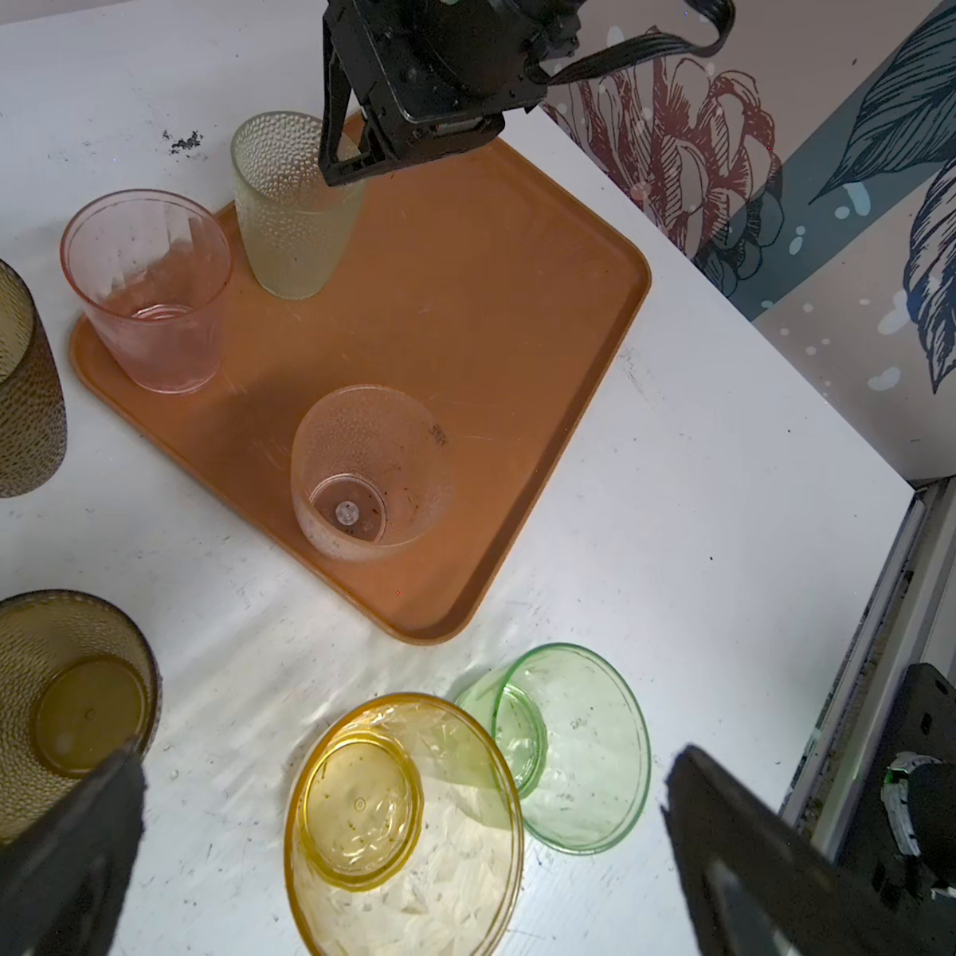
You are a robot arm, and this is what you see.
Question: Exercise: find the lateral displacement from the fingertips to the orange-brown rectangular tray @ <479, 303>. Tell me briefly.
Answer: It comes to 6.1 centimetres right.

Question: How deep is the orange-brown rectangular tray @ <479, 303> relative to the fingertips, in the gripper's pointing direction? Tell me briefly.
Answer: 34.6 centimetres ahead.

Question: wrist cam: the orange-brown rectangular tray @ <479, 303> above or below the jaws' center line, how far
Tell me briefly.
Answer: Moving 0.9 centimetres up aligns it.

